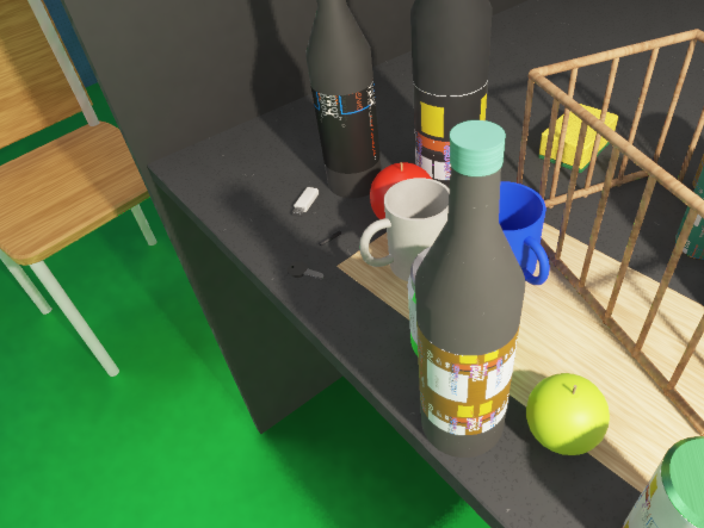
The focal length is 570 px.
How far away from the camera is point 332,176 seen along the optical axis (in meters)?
0.76

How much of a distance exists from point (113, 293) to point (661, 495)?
5.842 ft

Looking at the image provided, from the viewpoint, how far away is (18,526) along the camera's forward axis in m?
1.34

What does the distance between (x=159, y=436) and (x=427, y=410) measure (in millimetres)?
1174

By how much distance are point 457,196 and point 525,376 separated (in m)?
0.28

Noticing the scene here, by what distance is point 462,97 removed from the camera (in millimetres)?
631

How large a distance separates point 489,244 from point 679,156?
579mm

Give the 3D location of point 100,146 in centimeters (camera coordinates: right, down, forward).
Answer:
(-67.3, -31.8, 160.1)

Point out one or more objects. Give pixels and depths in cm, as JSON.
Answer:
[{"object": "plug", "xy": [306, 200], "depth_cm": 75.9}, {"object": "mug", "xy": [408, 230], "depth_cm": 59.0}, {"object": "bottle", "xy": [341, 81], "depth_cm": 65.3}]

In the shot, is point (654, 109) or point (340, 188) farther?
point (654, 109)

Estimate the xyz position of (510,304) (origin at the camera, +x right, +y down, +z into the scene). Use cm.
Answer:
(10.3, 2.6, 36.0)

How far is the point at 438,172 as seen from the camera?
2.315 ft

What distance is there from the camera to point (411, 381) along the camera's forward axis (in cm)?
55.0

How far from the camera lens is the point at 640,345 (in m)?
0.52

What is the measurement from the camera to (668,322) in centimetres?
56.3

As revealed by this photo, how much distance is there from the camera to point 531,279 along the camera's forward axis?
1.943 feet
